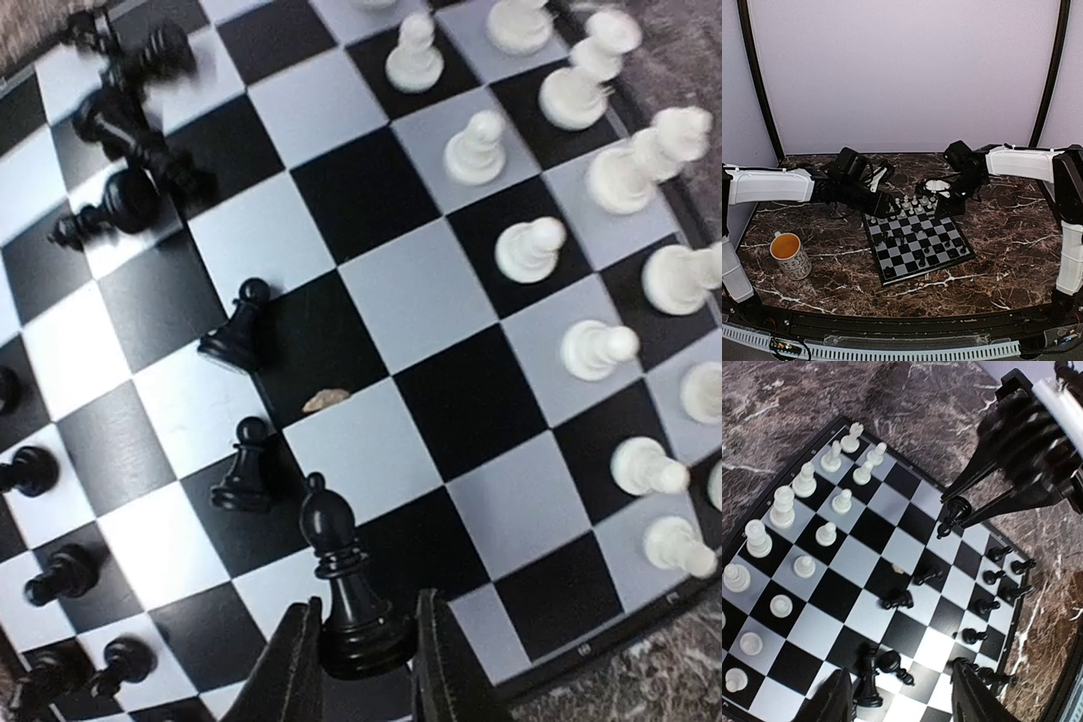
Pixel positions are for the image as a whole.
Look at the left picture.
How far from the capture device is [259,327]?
5.23 inches

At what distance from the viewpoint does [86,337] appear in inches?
5.36

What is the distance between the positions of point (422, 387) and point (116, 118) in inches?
4.53

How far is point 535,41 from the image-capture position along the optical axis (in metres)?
0.127

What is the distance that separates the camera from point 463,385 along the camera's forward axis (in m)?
0.131

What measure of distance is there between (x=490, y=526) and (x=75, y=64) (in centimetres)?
20.0

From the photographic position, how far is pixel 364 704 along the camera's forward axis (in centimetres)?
12.9

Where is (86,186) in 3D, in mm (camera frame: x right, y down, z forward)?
(-85, -54, 138)

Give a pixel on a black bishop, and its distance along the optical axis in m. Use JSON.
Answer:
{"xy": [338, 564], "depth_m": 0.083}

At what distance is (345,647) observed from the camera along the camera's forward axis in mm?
78

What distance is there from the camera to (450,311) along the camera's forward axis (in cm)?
13.1

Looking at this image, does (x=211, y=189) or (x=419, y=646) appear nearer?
(x=419, y=646)

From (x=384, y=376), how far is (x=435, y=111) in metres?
0.076

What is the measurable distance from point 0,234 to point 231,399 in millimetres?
101

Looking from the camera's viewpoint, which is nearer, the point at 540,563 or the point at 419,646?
the point at 419,646

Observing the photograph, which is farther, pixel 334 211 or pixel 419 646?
pixel 334 211

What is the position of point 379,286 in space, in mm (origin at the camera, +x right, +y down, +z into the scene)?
(5, -19, 133)

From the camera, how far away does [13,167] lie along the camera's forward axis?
141 mm

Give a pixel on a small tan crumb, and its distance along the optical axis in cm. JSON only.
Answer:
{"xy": [328, 397], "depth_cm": 13.2}
